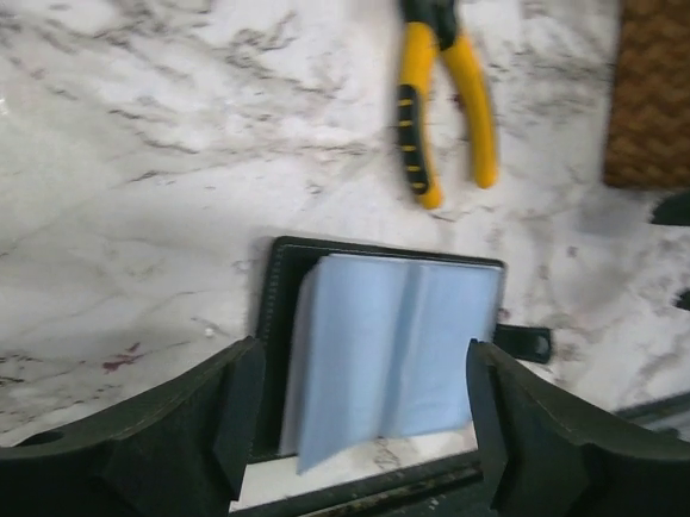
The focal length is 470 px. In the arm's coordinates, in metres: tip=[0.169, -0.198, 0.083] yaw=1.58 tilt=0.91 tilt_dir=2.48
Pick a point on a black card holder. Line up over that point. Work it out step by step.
Black card holder: at (294, 255)
Spot straight below the gripper: (276, 312)
Offset right in the picture ≈ 0.008 m
Offset up in the picture ≈ 0.024 m
Picture right, in the arm's axes = (cos(yaw), sin(yaw)) = (cos(1.58), sin(1.58)) = (-0.009, 1.000)
Picture up, in the arm's axes = (-sin(yaw), cos(yaw)) = (-1.000, -0.009)
Move = offset right · picture right + offset up · picture up = 0.008 · (-0.009, 1.000) + 0.024 · (-1.000, -0.009) = (-0.024, 0.008) m
Goal = tip + move = (0.169, -0.198) + (-0.024, 0.008) = (0.145, -0.190) m
Length of the move = √((-0.024)² + 0.008²) = 0.025 m
Lined up already (within 0.02 m)? 0.025 ≥ 0.02, so no
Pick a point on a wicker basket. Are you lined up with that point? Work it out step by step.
Wicker basket: at (687, 101)
Spot straight below the gripper: (276, 312)
Offset right in the picture ≈ 0.257 m
Offset up in the picture ≈ 0.105 m
Picture right, in the arm's axes = (cos(yaw), sin(yaw)) = (cos(1.58), sin(1.58)) = (-0.009, 1.000)
Picture up, in the arm's axes = (-sin(yaw), cos(yaw)) = (-1.000, -0.009)
Move = offset right · picture right + offset up · picture up = 0.257 · (-0.009, 1.000) + 0.105 · (-1.000, -0.009) = (-0.107, 0.256) m
Goal = tip + move = (0.169, -0.198) + (-0.107, 0.256) = (0.062, 0.058) m
Length of the move = √((-0.107)² + 0.256²) = 0.277 m
Lined up (within 0.02 m)? 0.277 ≥ 0.02, so no
